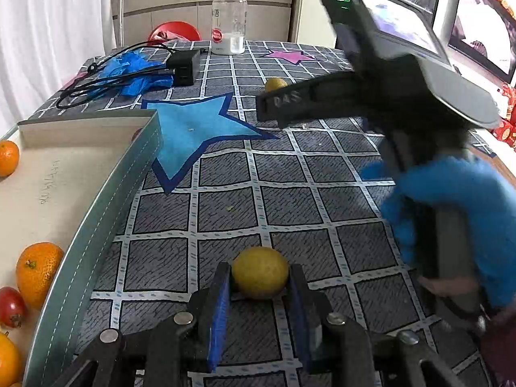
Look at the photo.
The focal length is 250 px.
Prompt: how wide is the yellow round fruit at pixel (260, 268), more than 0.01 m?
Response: yes

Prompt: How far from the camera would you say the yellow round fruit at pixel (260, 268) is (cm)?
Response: 10.8 cm

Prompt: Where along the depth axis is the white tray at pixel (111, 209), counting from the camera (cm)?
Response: 12.8 cm

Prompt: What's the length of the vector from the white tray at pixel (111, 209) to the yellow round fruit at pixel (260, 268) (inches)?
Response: 3.7 in

